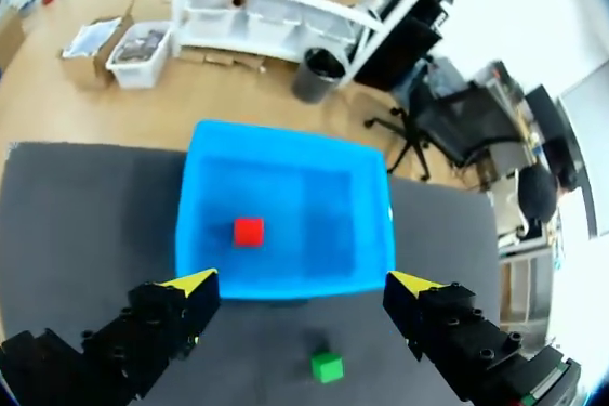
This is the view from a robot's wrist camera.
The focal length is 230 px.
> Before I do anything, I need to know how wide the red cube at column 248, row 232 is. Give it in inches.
1.3 inches or so.
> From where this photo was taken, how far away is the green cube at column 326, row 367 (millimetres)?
215 millimetres, roughly.
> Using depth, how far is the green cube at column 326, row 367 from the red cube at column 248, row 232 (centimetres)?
That's roughly 19.3 centimetres.
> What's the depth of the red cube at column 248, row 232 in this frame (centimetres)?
I'd estimate 23.4 centimetres.
